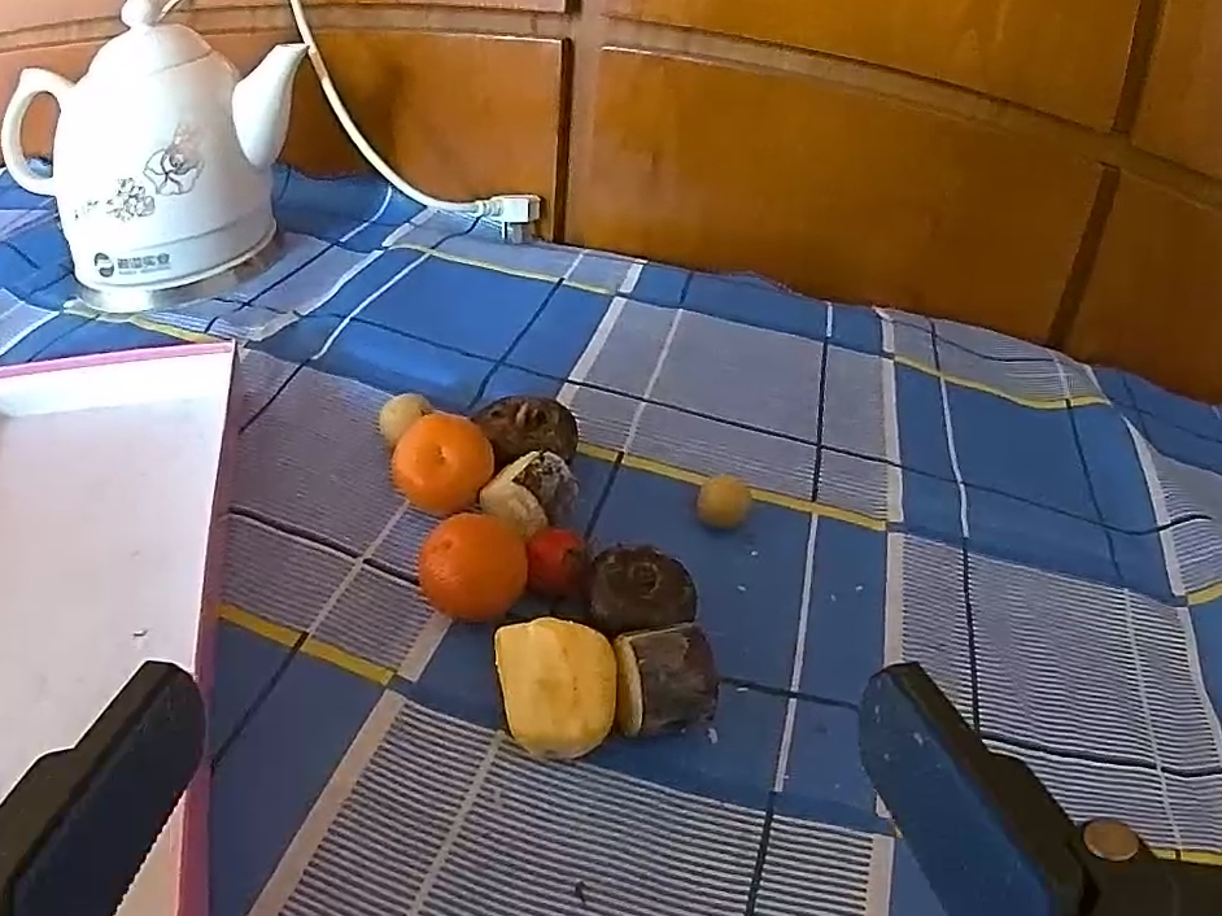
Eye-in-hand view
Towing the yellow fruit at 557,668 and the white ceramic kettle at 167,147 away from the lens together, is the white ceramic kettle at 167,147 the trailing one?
no

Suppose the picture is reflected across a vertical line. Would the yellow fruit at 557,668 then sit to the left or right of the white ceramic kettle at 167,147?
left

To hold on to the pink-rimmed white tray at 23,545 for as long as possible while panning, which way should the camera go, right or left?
left

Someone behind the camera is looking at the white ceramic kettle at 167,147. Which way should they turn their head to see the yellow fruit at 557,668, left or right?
right

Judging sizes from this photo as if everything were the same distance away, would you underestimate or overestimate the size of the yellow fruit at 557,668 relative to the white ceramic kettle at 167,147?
overestimate

